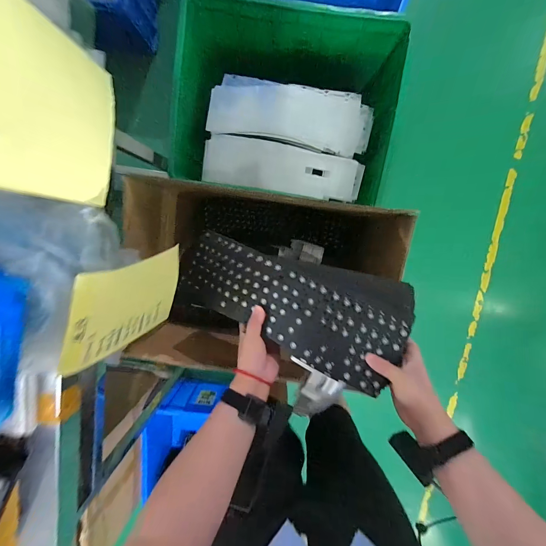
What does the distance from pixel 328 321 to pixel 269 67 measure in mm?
850

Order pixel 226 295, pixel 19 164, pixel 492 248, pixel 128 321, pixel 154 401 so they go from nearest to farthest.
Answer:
pixel 19 164 < pixel 128 321 < pixel 226 295 < pixel 154 401 < pixel 492 248

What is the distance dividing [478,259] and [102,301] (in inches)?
56.86

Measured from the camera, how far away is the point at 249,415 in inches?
16.03

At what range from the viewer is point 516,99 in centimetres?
106.0

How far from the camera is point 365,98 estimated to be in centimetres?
88.8

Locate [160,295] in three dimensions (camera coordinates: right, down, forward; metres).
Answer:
(-0.173, 0.035, 0.409)

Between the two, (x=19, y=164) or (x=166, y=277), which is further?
(x=166, y=277)

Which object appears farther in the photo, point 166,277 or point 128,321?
point 166,277

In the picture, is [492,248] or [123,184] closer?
[123,184]

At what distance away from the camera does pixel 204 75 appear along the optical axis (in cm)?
77.3

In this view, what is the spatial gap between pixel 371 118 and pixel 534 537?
0.897 meters

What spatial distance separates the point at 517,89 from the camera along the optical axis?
1060 millimetres

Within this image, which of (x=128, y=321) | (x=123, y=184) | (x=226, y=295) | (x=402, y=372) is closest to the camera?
(x=128, y=321)

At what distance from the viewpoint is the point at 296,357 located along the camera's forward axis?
428mm

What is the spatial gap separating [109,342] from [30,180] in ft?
0.656

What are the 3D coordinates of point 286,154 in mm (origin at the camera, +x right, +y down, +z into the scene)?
(41, -351, 784)

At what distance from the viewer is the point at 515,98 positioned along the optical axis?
41.85 inches

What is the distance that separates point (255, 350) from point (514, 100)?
4.691 ft

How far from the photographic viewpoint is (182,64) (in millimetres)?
722

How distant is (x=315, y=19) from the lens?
2.520 ft

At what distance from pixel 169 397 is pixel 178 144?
0.961 meters

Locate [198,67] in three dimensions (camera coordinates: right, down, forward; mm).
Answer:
(-211, -582, 754)
